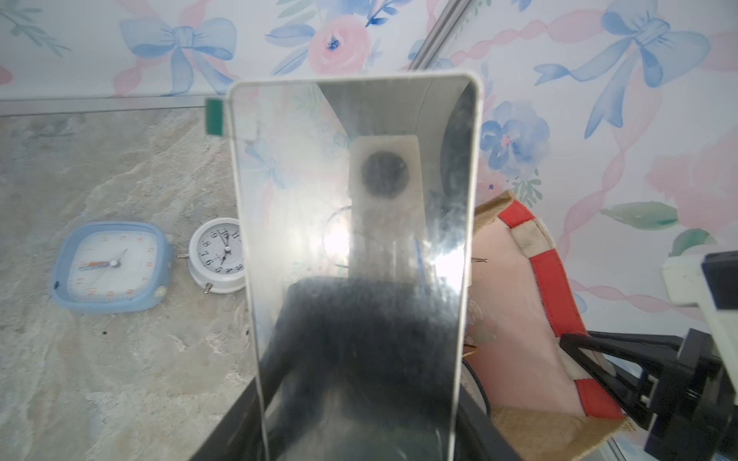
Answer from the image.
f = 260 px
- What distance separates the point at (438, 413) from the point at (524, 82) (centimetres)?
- About 61.6 cm.
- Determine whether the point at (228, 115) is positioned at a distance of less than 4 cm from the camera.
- No.
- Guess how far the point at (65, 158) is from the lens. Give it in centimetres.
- About 32.1 cm.
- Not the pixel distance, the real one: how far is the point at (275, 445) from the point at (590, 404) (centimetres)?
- About 32.3 cm.
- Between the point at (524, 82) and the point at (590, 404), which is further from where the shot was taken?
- The point at (524, 82).
